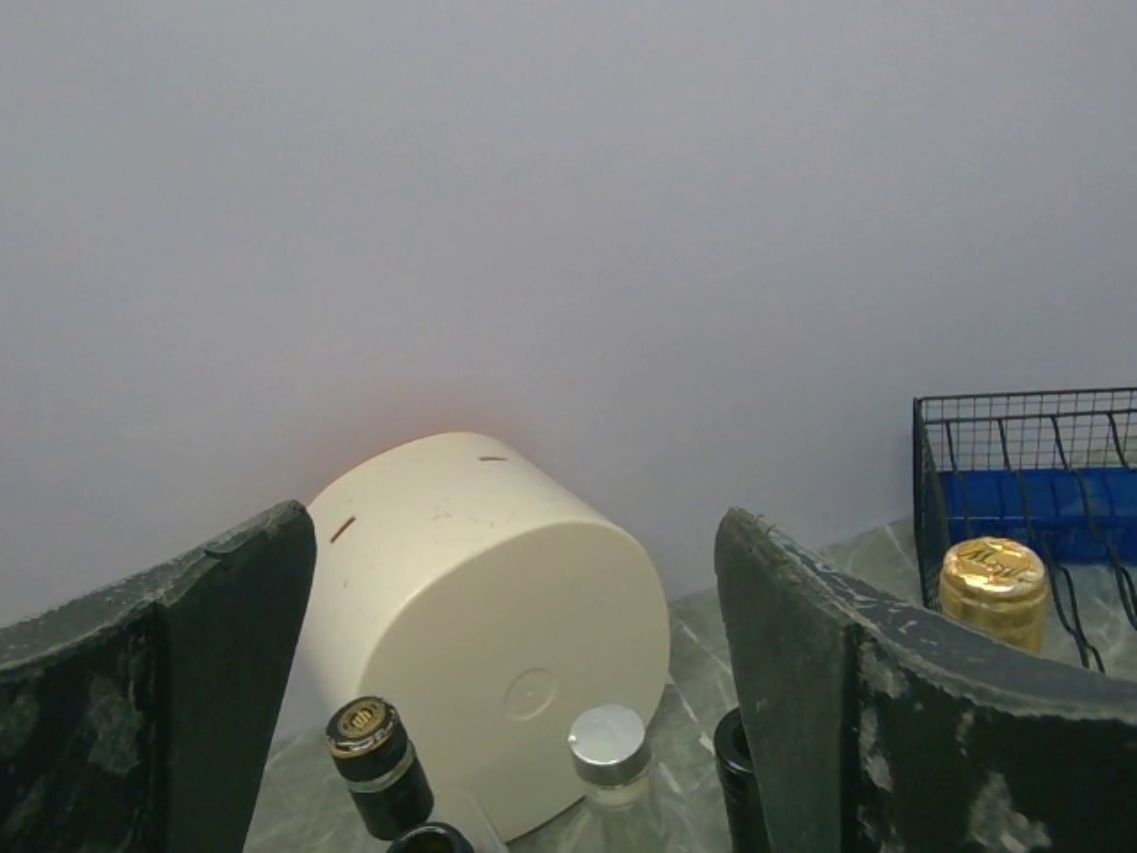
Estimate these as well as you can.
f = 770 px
<question>With x increasing toward the image's left edge, which of the small black-capped bottle located at [370, 745] or the silver cap located at [610, 747] has the smaller x? Format: JSON</question>
<answer>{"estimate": "the silver cap"}</answer>
<question>Which side of the gold-capped bottle located at [992, 578], right or left from the camera's view, is farther from the small black-capped bottle located at [370, 745] for a hand to reach in? Format: JSON</question>
<answer>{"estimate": "right"}</answer>
<question>If detections are sorted by top-left-origin y in ascending order, which comes first, the gold-capped bottle located at [992, 578] or the small black-capped bottle located at [370, 745]? Format: JSON</question>
<answer>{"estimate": "the gold-capped bottle"}</answer>
<question>If the image were flipped left-to-right, on which side of the silver cap located at [610, 747] would the gold-capped bottle located at [992, 578] be, left or right? Format: JSON</question>
<answer>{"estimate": "left"}</answer>
